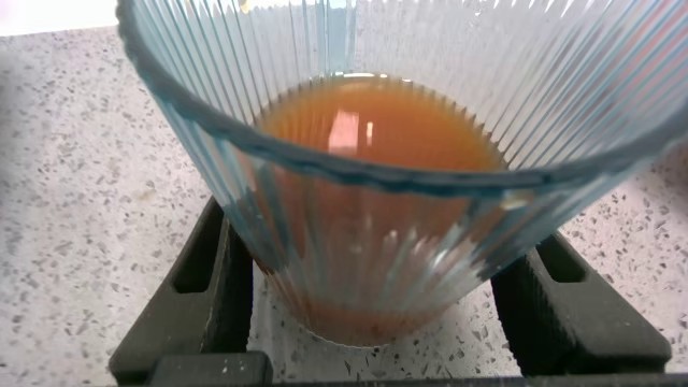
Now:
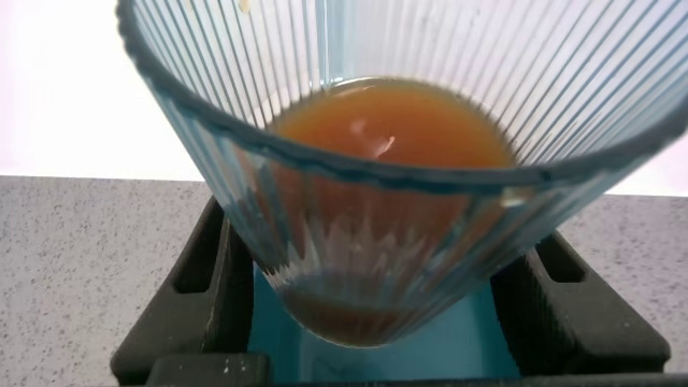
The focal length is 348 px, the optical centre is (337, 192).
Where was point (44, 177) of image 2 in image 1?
out of view
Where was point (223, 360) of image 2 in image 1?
on the gripper
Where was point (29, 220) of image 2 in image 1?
out of view
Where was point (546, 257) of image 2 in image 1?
on the gripper
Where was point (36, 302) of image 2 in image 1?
out of view
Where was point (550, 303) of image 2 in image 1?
on the gripper
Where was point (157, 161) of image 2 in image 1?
out of view
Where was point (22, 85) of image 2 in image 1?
out of view
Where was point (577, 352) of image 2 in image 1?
on the gripper
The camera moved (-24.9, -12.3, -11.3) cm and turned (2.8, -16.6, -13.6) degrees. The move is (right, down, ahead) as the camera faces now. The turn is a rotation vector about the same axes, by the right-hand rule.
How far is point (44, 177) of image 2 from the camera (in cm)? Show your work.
Same point in image 1: out of view, so can't triangulate
Depth ≈ 45.4 cm
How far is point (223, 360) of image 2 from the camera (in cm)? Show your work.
Same point in image 1: it moves with the camera, so can't triangulate
Depth ≈ 6.2 cm
